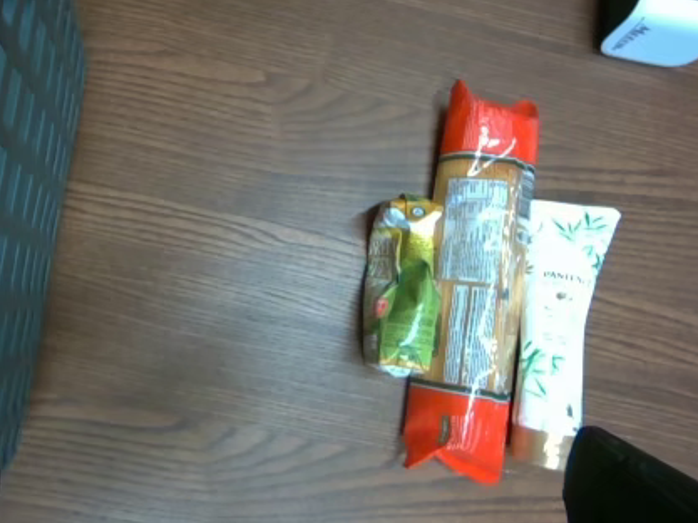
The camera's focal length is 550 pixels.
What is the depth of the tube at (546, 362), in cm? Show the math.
True size: about 20.9 cm
Edge pixels: (528, 461), (576, 206)
Apparent size = sqrt((576 - 528)^2 + (461 - 206)^2) = 259 px
Depth = focal length * true size / apparent size = 550 * 20.9 / 259 = 44.4 cm
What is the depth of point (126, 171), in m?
0.433
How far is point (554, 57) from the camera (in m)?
0.481
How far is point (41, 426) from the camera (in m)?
0.410
